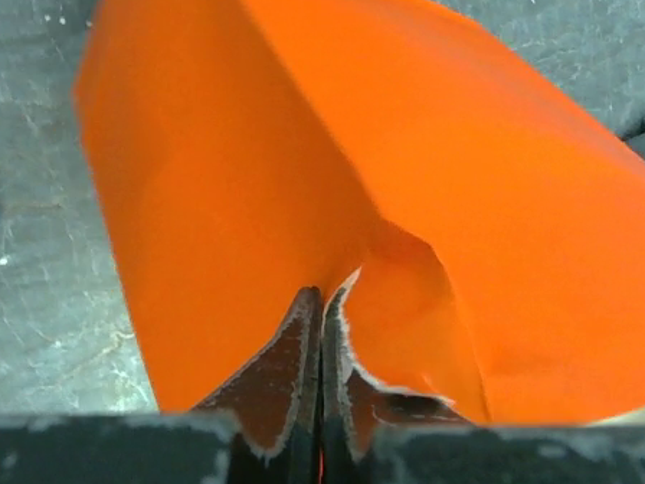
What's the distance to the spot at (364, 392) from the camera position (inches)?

3.4in

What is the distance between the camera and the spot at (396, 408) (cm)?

8.0cm

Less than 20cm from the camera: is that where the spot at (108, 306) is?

no

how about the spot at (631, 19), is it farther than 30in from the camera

no

